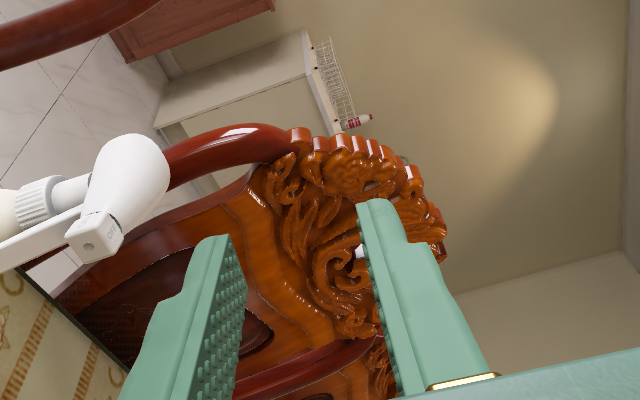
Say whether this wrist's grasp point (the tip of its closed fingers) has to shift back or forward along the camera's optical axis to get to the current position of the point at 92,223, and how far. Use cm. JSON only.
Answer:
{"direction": "forward", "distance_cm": 6.7}

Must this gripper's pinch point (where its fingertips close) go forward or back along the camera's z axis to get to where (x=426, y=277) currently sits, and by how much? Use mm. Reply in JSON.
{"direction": "back", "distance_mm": 46}

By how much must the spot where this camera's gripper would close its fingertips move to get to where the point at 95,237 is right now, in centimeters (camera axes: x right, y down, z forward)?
(-9.0, 0.2, 6.7)

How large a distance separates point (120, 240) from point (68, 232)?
2.2 centimetres

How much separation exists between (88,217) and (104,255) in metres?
0.02

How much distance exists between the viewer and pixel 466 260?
441.6cm

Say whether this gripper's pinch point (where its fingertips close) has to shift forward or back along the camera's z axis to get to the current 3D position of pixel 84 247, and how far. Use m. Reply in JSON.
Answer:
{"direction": "forward", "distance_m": 0.069}

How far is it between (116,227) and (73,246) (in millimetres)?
19

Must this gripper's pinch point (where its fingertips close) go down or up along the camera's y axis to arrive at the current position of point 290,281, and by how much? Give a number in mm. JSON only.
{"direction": "down", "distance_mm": 93}

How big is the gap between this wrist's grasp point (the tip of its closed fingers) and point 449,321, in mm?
67

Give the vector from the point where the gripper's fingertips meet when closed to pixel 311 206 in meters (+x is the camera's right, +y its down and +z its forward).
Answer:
(-0.004, -0.006, 0.451)

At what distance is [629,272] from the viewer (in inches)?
168.36

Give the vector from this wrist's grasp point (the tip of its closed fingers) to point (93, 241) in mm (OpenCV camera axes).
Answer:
(-91, 4, 68)

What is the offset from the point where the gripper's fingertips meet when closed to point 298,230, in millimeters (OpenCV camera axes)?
(-20, 23, 464)

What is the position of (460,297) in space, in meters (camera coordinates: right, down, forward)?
(1.278, 0.887, 4.656)

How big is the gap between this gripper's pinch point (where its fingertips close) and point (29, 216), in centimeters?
18.4

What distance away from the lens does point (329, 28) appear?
3069 mm

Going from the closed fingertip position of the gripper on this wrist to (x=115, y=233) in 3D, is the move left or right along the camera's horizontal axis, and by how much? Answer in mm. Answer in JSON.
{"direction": "left", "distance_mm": 85}

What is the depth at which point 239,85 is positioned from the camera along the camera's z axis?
2.77 m

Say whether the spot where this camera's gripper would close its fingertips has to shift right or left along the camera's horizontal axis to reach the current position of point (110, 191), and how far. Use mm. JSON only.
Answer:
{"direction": "left", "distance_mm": 92}
